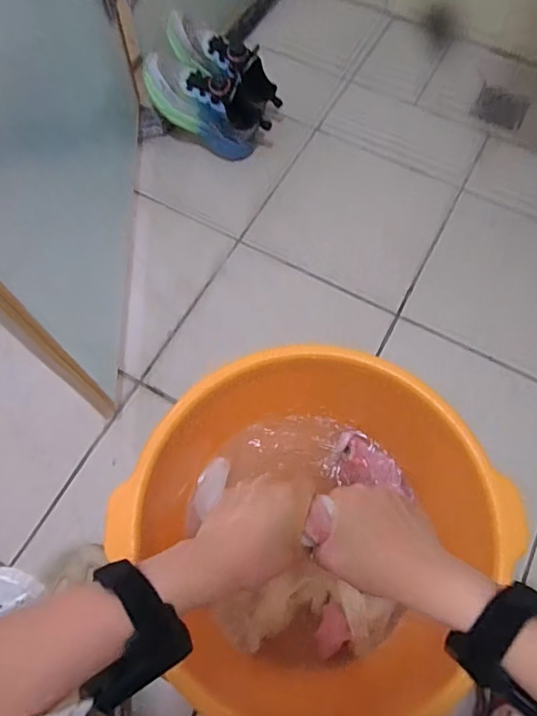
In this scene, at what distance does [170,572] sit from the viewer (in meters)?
0.320

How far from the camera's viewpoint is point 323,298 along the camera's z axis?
82.0 centimetres

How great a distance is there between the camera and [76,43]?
71.9 centimetres

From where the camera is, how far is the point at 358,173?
0.914m

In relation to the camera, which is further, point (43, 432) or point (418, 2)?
point (418, 2)

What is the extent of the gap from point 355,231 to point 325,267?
0.305 ft

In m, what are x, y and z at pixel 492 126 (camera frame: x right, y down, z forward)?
(0.465, -0.479, 1.012)

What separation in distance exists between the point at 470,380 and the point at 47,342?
628 millimetres

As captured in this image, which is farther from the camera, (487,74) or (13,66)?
(487,74)

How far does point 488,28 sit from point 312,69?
376mm

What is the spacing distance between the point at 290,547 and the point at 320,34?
108.5 cm

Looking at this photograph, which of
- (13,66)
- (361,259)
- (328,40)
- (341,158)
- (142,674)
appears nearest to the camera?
(142,674)

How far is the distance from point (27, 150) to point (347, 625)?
2.558 ft

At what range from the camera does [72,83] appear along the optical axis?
0.735 meters

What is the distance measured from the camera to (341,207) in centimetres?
88.2

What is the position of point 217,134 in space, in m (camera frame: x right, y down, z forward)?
(-0.091, -0.399, 0.873)

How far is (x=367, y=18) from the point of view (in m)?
1.081

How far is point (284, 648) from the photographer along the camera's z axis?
0.570 meters

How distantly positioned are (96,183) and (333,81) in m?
0.543

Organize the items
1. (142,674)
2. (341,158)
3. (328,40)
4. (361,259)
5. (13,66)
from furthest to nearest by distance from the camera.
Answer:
(328,40), (341,158), (361,259), (13,66), (142,674)

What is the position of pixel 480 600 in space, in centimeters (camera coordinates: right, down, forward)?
(12.5, 14.3, 28.8)

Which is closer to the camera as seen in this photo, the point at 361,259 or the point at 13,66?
the point at 13,66

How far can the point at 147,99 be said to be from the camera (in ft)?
2.997
